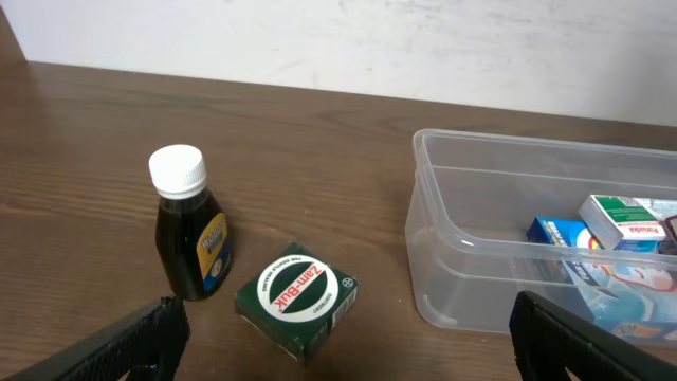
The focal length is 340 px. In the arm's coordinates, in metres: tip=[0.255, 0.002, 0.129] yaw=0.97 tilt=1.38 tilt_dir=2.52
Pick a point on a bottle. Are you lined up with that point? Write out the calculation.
Bottle: pixel (191, 229)
Where the gripper would land if it went straight down: below the picture
Error right in the picture ≈ -0.085 m
Error up in the picture ≈ 0.102 m
Picture right, in the arm's axes = (cos(yaw), sin(yaw)) = (cos(0.97), sin(0.97)) = (0.565, 0.825)
Picture up, in the arm's axes = (-sin(yaw), cos(yaw)) = (-0.825, 0.565)
Move = error right × picture right + error up × picture up = -0.085 × (0.565, 0.825) + 0.102 × (-0.825, 0.565) = (-0.132, -0.012) m
Target = tip + move = (0.255, 0.002) + (-0.132, -0.012) = (0.123, -0.010) m
Length of the move = √((-0.132)² + (-0.012)²) = 0.133 m
Lined up (within 0.02 m)? 0.133 ≥ 0.02, so no
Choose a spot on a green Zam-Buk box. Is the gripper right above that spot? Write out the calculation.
Green Zam-Buk box: pixel (294, 301)
Where the gripper would land if it went straight down: below the picture
Error right in the picture ≈ -0.019 m
Error up in the picture ≈ 0.084 m
Picture right, in the arm's axes = (cos(yaw), sin(yaw)) = (cos(0.97), sin(0.97)) = (0.565, 0.825)
Picture up, in the arm's axes = (-sin(yaw), cos(yaw)) = (-0.825, 0.565)
Move = error right × picture right + error up × picture up = -0.019 × (0.565, 0.825) + 0.084 × (-0.825, 0.565) = (-0.080, 0.032) m
Target = tip + move = (0.255, 0.002) + (-0.080, 0.032) = (0.175, 0.034) m
Length of the move = √((-0.080)² + 0.032²) = 0.086 m
Lined up (within 0.02 m)? 0.086 ≥ 0.02, so no
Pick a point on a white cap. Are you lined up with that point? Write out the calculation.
White cap: pixel (175, 162)
Where the gripper would land if it went straight down: below the picture
Error right in the picture ≈ -0.094 m
Error up in the picture ≈ 0.115 m
Picture right, in the arm's axes = (cos(yaw), sin(yaw)) = (cos(0.97), sin(0.97)) = (0.565, 0.825)
Picture up, in the arm's axes = (-sin(yaw), cos(yaw)) = (-0.825, 0.565)
Move = error right × picture right + error up × picture up = -0.094 × (0.565, 0.825) + 0.115 × (-0.825, 0.565) = (-0.148, -0.013) m
Target = tip + move = (0.255, 0.002) + (-0.148, -0.013) = (0.107, -0.011) m
Length of the move = √((-0.148)² + (-0.013)²) = 0.149 m
Lined up (within 0.02 m)? 0.149 ≥ 0.02, so no
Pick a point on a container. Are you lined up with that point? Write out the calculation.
Container: pixel (497, 180)
Where the gripper would land if it went straight down: below the picture
Error right in the picture ≈ 0.151 m
Error up in the picture ≈ 0.197 m
Picture right, in the arm's axes = (cos(yaw), sin(yaw)) = (cos(0.97), sin(0.97)) = (0.565, 0.825)
Picture up, in the arm's axes = (-sin(yaw), cos(yaw)) = (-0.825, 0.565)
Move = error right × picture right + error up × picture up = 0.151 × (0.565, 0.825) + 0.197 × (-0.825, 0.565) = (-0.077, 0.236) m
Target = tip + move = (0.255, 0.002) + (-0.077, 0.236) = (0.178, 0.238) m
Length of the move = √((-0.077)² + 0.236²) = 0.248 m
Lined up (within 0.02 m)? 0.248 ≥ 0.02, so no
